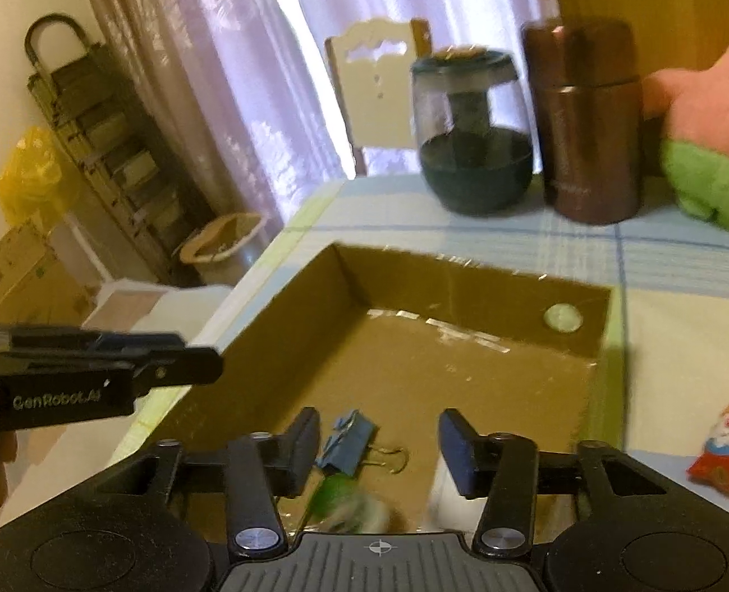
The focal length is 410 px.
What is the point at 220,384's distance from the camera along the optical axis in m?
0.26

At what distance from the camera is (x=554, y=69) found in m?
0.30

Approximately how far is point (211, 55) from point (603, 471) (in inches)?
69.71

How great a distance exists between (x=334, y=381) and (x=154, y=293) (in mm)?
1016

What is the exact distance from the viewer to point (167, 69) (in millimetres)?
1505

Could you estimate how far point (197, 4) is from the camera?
1.24m

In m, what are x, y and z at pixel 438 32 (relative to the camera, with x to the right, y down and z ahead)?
(0.221, -0.828, 1.116)

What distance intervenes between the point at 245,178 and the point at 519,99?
1.62m

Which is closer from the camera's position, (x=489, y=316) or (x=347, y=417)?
(x=347, y=417)

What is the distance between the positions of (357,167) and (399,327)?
113.9 centimetres

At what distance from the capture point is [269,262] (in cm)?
47.1

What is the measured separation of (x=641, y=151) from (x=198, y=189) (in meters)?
2.06

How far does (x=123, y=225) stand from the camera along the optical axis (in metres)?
1.70

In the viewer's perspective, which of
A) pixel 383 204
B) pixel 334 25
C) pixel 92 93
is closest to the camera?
pixel 383 204

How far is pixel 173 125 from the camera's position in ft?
5.70

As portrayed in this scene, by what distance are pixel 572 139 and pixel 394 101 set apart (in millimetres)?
833

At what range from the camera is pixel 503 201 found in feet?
1.33

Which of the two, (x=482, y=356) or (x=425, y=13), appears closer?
(x=482, y=356)

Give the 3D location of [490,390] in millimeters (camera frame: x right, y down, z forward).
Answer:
(83, 61, 262)

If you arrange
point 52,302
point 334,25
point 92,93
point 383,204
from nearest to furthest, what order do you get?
point 383,204 < point 52,302 < point 334,25 < point 92,93

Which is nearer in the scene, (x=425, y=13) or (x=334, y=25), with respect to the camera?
(x=425, y=13)

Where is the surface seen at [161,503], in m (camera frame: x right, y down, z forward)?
(-0.036, 0.036, 0.061)

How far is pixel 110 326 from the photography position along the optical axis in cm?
107.1
